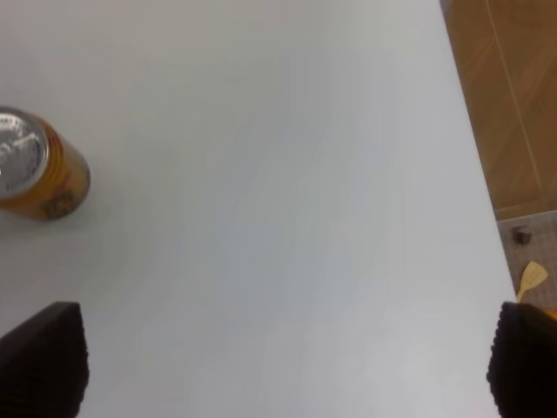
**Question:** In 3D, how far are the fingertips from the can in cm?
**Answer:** The straight-line distance between the gripper tips and the can is 26.6cm.

